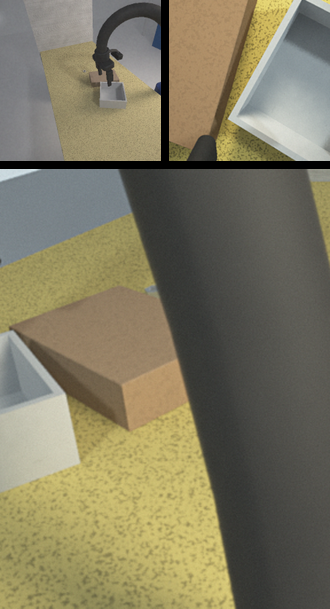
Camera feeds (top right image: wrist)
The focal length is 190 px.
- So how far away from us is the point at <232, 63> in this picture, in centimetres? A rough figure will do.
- 19 centimetres
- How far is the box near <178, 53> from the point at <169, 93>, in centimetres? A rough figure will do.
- 4 centimetres
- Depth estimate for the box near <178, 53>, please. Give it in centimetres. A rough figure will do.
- 19 centimetres
